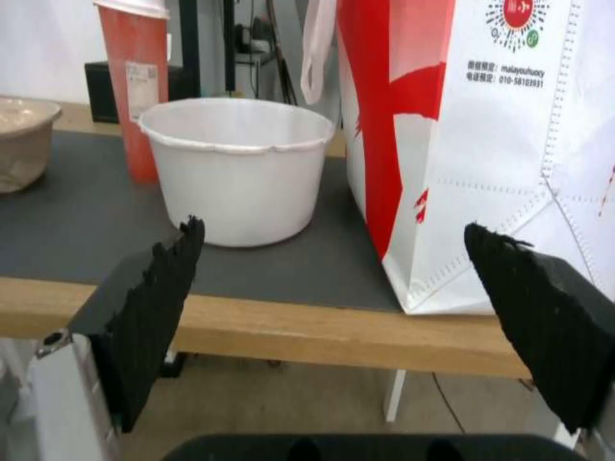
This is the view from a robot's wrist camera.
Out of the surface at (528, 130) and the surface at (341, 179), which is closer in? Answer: The surface at (528, 130)
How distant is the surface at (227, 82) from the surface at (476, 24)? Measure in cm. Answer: About 137.3 centimeters
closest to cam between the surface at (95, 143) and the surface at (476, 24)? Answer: The surface at (476, 24)
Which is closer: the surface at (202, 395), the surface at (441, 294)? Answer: The surface at (441, 294)
